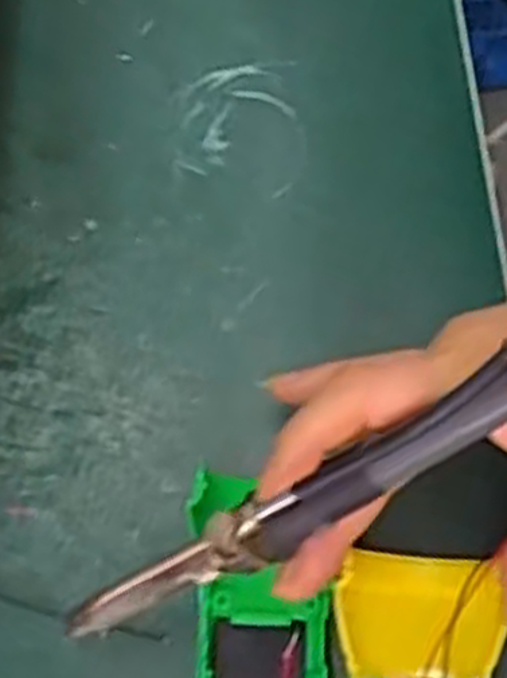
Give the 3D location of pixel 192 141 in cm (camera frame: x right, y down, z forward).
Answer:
(-2.4, -7.8, 42.4)

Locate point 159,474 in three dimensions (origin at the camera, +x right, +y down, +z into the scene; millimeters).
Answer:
(-33, 47, 384)

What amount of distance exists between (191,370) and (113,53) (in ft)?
0.46

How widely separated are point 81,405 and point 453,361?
15.3 centimetres

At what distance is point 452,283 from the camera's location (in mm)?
395

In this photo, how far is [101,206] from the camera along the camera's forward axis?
0.42m

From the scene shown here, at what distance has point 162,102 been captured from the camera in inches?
17.02

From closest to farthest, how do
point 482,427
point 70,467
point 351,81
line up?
point 482,427 → point 70,467 → point 351,81

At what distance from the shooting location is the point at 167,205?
1.363ft

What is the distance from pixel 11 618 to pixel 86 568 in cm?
2.9

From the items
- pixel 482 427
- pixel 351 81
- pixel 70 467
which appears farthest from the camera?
pixel 351 81

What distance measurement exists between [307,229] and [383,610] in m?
0.14

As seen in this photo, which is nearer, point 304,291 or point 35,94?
point 304,291

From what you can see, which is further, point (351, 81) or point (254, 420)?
point (351, 81)

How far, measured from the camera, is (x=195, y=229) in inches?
16.15

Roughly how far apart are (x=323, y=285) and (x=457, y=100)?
9.7cm

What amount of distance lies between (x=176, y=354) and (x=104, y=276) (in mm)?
42

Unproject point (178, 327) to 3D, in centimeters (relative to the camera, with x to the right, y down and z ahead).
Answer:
(-2.8, -0.4, 40.1)

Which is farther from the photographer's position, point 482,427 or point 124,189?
point 124,189

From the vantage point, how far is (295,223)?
0.41 m

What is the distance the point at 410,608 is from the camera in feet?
1.16

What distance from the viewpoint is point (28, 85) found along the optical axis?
443 mm

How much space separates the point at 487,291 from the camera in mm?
393
